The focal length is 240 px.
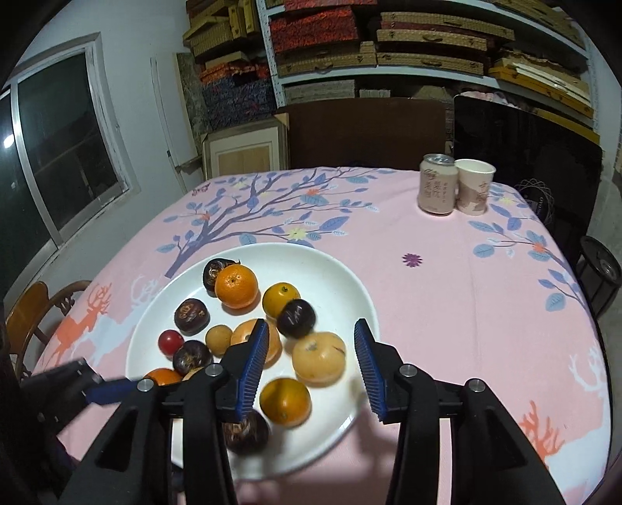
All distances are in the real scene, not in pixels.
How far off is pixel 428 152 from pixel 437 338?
112.2 cm

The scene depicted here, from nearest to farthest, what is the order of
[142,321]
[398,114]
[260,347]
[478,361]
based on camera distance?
[260,347], [478,361], [142,321], [398,114]

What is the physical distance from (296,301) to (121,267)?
40.6 centimetres

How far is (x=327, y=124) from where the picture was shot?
1.10 m

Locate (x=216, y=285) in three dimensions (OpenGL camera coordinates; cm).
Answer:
(-10.2, -2.2, -24.0)

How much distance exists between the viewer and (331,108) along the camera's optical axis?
105.1 centimetres

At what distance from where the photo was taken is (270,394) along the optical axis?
0.481ft

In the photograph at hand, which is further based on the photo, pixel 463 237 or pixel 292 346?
pixel 463 237

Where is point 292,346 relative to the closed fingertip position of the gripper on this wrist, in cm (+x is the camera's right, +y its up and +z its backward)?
(-2.0, -3.9, -8.4)

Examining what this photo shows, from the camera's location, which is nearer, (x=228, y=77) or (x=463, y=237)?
(x=463, y=237)

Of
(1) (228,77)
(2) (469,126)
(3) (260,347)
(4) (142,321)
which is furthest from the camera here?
(1) (228,77)

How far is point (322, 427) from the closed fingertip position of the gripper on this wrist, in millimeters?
80

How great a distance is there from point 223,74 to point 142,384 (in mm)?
1763

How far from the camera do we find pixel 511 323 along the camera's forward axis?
0.604ft

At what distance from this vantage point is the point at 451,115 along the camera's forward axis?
84.4 centimetres

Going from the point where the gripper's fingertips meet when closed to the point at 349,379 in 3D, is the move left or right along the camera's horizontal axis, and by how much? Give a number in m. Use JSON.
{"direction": "right", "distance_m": 0.028}

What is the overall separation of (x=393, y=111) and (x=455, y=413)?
124.6 cm

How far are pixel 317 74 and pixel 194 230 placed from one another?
109.3 cm

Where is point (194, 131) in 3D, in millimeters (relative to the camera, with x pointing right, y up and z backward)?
(-819, 922, -1320)

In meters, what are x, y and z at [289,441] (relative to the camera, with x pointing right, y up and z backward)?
(-0.018, -0.131, -0.142)

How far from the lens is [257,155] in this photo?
1.27 meters

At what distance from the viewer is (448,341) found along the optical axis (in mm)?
195

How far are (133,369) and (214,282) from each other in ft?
0.46

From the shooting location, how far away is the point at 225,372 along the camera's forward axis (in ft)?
0.25

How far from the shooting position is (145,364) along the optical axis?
0.636 feet

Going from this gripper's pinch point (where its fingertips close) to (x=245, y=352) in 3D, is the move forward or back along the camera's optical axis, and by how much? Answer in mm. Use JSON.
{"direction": "back", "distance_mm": 36}

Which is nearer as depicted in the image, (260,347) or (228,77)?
(260,347)
